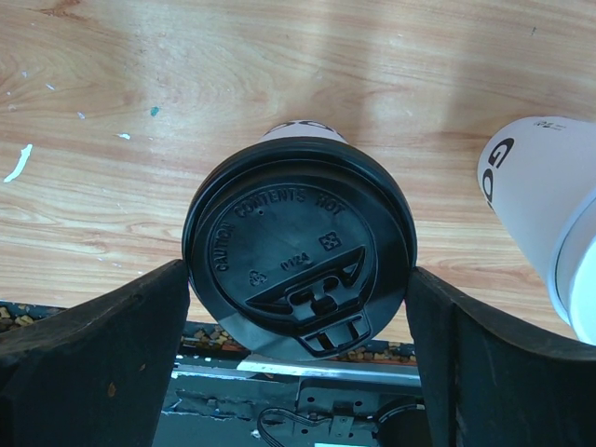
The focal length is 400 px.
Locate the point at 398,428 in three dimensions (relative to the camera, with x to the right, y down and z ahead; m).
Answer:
(0.080, 0.164, 0.315)

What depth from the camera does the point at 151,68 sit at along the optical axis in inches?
8.89

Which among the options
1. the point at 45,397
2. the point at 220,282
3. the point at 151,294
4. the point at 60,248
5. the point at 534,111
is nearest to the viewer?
the point at 45,397

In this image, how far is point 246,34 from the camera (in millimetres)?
217

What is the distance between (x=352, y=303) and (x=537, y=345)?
76 millimetres

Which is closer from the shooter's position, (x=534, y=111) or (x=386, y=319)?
(x=386, y=319)

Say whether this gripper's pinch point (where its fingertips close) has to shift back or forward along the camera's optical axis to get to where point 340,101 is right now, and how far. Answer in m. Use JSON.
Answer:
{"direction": "forward", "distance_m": 0.082}

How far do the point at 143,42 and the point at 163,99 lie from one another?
31 mm

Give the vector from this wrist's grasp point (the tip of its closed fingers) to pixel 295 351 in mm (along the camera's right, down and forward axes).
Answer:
(0, 31, 1)

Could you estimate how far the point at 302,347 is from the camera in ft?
0.492

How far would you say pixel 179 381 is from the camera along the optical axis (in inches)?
13.20

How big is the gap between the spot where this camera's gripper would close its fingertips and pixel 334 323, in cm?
2.4

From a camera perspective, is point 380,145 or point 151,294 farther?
point 380,145

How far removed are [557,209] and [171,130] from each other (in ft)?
0.671

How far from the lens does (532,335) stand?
78 mm

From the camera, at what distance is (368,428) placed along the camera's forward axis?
350 mm

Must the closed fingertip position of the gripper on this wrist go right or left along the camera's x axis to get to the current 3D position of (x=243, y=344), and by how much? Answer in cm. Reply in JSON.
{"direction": "left", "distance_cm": 2.0}

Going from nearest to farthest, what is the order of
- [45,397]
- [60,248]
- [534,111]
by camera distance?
[45,397] < [534,111] < [60,248]

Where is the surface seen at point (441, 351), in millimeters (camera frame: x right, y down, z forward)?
(37, 33, 102)

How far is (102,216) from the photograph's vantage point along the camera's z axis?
268mm

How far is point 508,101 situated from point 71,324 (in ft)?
0.795

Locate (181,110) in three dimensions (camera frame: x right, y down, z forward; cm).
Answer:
(-6.8, -6.6, 23.6)

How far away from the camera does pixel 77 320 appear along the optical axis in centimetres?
9.1

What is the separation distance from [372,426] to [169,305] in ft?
0.944

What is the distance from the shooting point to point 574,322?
14.3cm

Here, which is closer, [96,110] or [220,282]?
[220,282]

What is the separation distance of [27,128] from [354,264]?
222 mm
